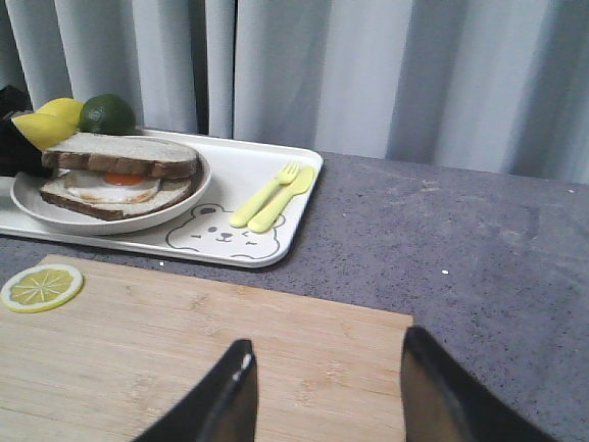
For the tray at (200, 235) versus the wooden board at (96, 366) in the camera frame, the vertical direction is up.
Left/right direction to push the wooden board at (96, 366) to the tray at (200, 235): right.
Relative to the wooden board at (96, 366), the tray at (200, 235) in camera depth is farther.
